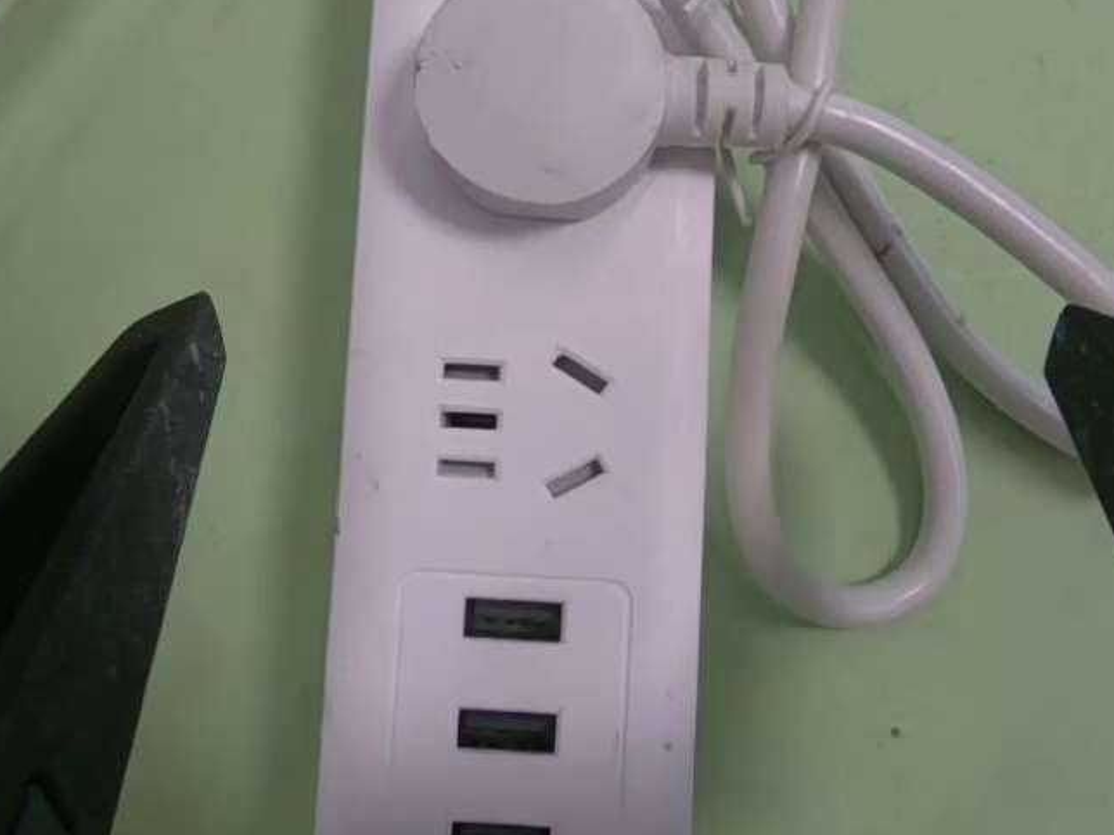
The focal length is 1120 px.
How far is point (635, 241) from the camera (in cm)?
14.9
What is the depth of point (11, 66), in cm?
18.1
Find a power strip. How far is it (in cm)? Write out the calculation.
Pixel: (509, 730)
Edges: (350, 350), (706, 374)
Size in pixels = √((706 − 350)² + (374 − 350)²) = 357 px
Actual size ≈ 4.7 cm
Distance = focal length × actual size / size in pixels = 1120 × 4.7 / 357 = 14.7 cm
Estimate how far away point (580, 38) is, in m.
0.137
